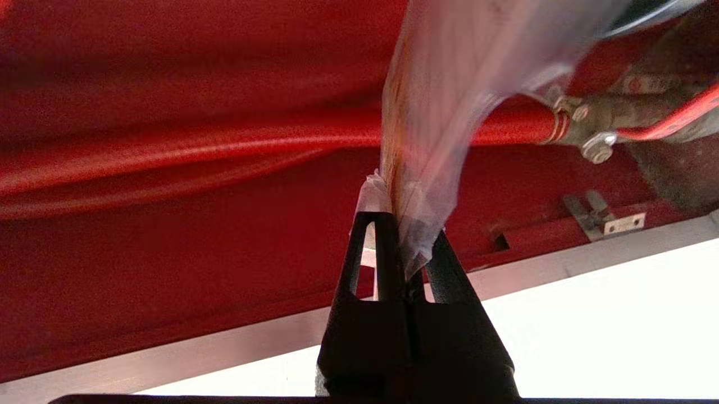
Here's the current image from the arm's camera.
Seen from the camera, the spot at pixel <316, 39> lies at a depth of 21 centimetres.
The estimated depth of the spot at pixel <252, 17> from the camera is 19 centimetres.
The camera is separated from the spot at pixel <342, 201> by 28 centimetres.
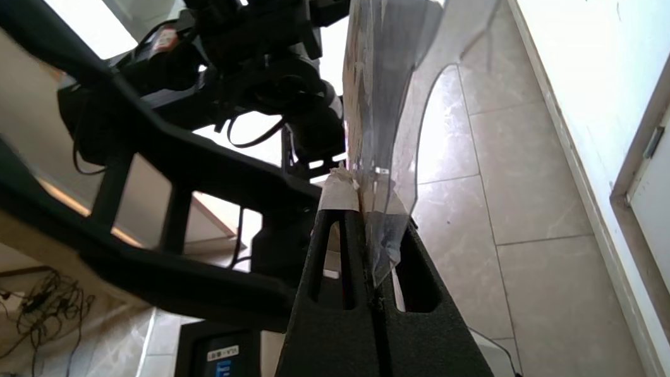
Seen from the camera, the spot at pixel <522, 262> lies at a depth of 134 centimetres.
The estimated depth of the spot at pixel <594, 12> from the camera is 109 centimetres.
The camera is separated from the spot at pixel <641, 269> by 106 centimetres.
